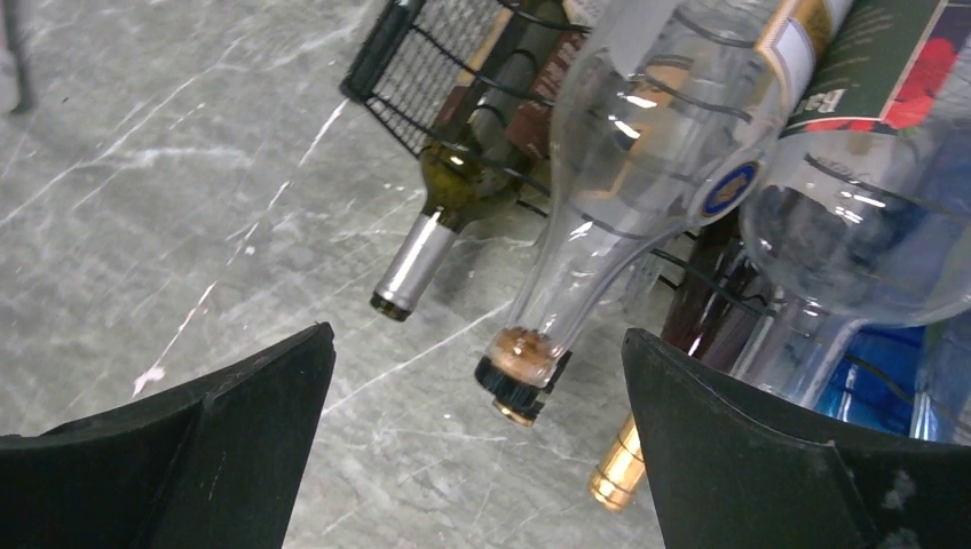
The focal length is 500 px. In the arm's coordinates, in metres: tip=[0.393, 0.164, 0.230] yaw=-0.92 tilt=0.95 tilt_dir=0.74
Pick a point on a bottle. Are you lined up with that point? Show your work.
Bottle: pixel (676, 103)
Going straight down, the gripper lands at: (498, 327)
Gap right in the image: about 0.069 m
Gap up in the image: about 0.084 m
Image right, in the arm's axes = (cos(yaw), sin(yaw)) = (cos(-0.92), sin(-0.92)) = (0.606, -0.796)
Image up, in the arm's axes = (-sin(yaw), cos(yaw)) = (0.796, 0.606)
Move = gap right * image right + gap up * image up = 0.069 * (0.606, -0.796) + 0.084 * (0.796, 0.606) = (0.109, -0.004) m
Goal = tip + move = (0.393, 0.164) + (0.109, -0.004) = (0.502, 0.160) m
Length of the move = sqrt(0.109^2 + (-0.004)^2) = 0.109 m
Lined up (within 0.02 m)? 0.109 >= 0.02, so no
